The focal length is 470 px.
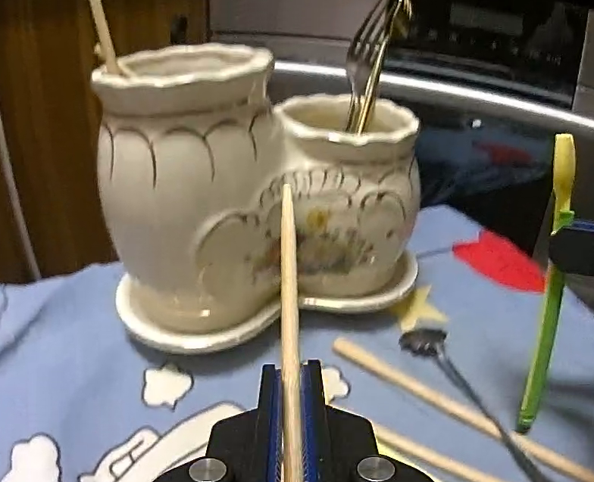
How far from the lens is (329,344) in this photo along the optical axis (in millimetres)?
265

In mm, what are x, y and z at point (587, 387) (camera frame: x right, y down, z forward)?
(174, 85, 229)

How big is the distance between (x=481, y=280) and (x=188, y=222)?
223 mm

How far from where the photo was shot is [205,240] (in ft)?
0.664

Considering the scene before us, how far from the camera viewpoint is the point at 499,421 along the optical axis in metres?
0.214

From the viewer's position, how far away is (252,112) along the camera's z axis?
19.7 centimetres

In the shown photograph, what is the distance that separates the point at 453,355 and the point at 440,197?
310mm

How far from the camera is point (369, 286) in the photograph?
10.46 inches

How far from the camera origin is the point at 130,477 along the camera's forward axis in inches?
7.20

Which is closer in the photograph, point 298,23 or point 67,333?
point 67,333

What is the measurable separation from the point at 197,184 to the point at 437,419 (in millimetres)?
163

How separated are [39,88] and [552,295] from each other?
74.2cm

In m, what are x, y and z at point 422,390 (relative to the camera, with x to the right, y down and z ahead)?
(0.066, 0.078, 0.231)

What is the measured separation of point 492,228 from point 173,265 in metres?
0.425

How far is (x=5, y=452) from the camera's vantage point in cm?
17.8

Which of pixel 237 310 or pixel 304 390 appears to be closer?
pixel 304 390

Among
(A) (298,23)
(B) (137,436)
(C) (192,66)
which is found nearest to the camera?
(B) (137,436)

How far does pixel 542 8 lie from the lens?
0.354m

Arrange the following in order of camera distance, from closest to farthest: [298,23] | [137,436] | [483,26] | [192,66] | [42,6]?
1. [137,436]
2. [192,66]
3. [483,26]
4. [298,23]
5. [42,6]

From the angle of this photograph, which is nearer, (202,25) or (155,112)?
(155,112)

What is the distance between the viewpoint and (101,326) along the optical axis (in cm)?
26.3

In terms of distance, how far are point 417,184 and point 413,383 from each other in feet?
0.354

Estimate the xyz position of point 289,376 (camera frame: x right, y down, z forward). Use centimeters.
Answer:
(-0.2, 3.7, 12.4)
